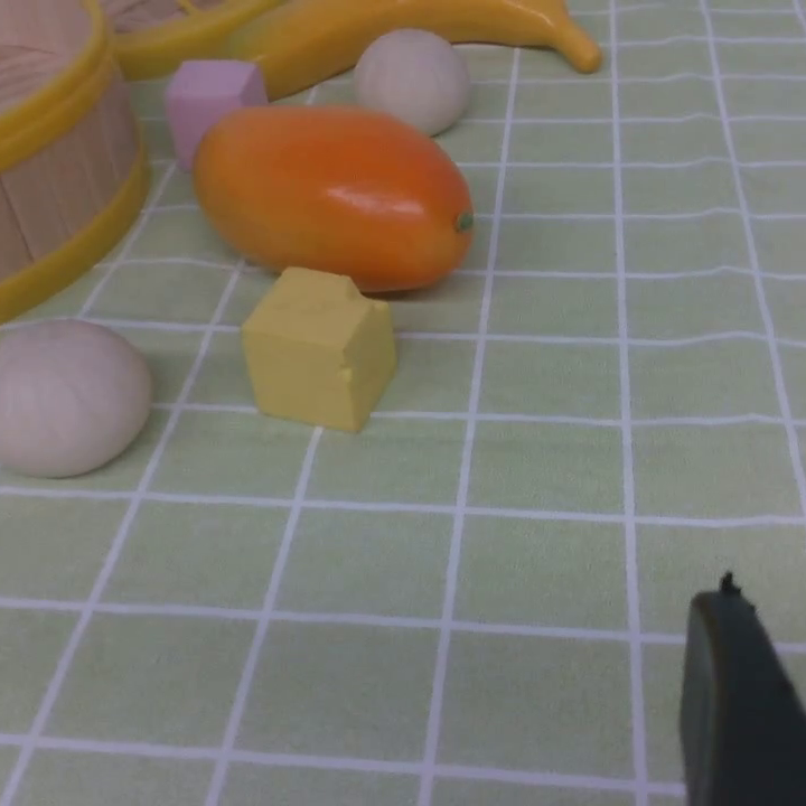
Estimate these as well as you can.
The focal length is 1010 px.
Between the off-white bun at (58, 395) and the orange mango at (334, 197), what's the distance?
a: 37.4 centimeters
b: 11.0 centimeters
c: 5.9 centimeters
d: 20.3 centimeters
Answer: b
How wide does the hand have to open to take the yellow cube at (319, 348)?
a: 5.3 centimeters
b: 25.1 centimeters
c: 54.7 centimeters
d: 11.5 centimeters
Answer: a
